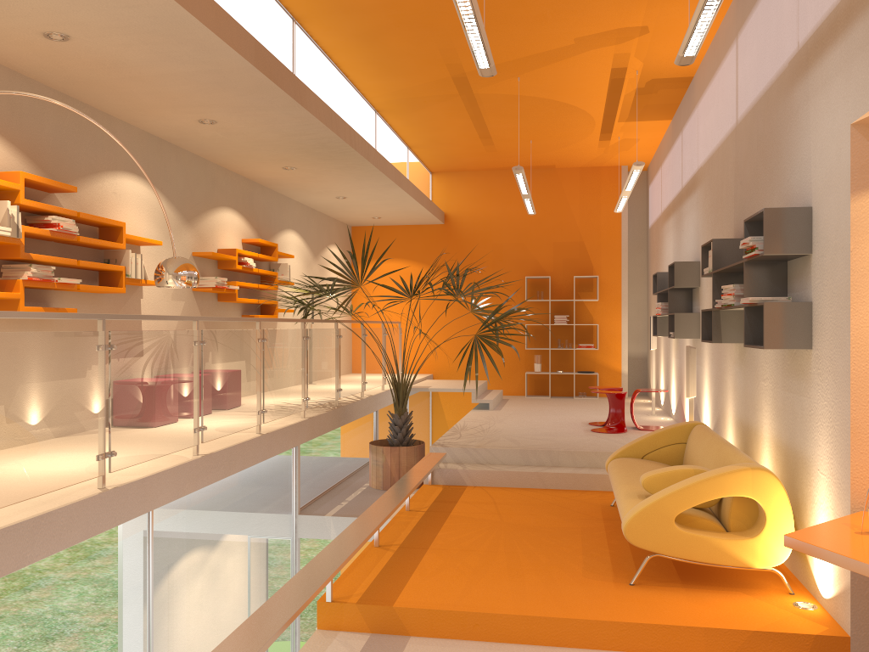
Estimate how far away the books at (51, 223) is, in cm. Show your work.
Edges: (28, 221), (75, 224)
Physical size ~ 34.0 cm
Size in the image = sqrt((75 - 28)**2 + (224 - 221)**2) = 47 px
Focal length ~ 750 px
Depth = focal length * physical size / size in the image = 750 * 34.0 / 47 = 542.6 cm
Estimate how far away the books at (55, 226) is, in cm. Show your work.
Edges: (26, 225), (77, 227)
Physical size ~ 36.1 cm
Size in the image = sqrt((77 - 26)**2 + (227 - 225)**2) = 51 px
Depth = focal length * physical size / size in the image = 750 * 36.1 / 51 = 530.9 cm
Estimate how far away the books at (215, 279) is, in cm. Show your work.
Edges: (200, 278), (227, 278)
Physical size ~ 28.2 cm
Size in the image = 227 - 200 = 27 px
Depth = focal length * physical size / size in the image = 750 * 28.2 / 27 = 783.3 cm
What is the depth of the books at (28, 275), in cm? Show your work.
Edges: (2, 275), (53, 275)
Physical size ~ 34.8 cm
Size in the image = 53 - 2 = 51 px
Depth = focal length * physical size / size in the image = 750 * 34.8 / 51 = 511.8 cm
